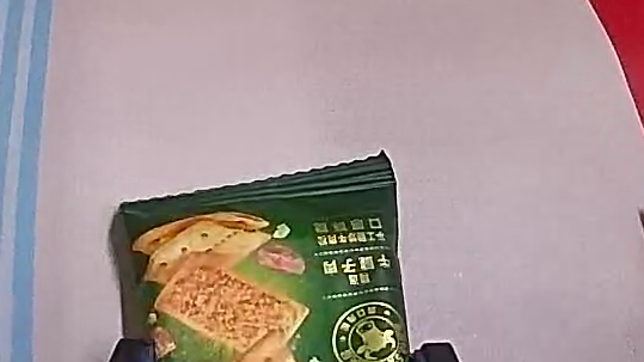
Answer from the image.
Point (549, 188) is 0 millimeters above the table.
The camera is 128 millimeters above the table.
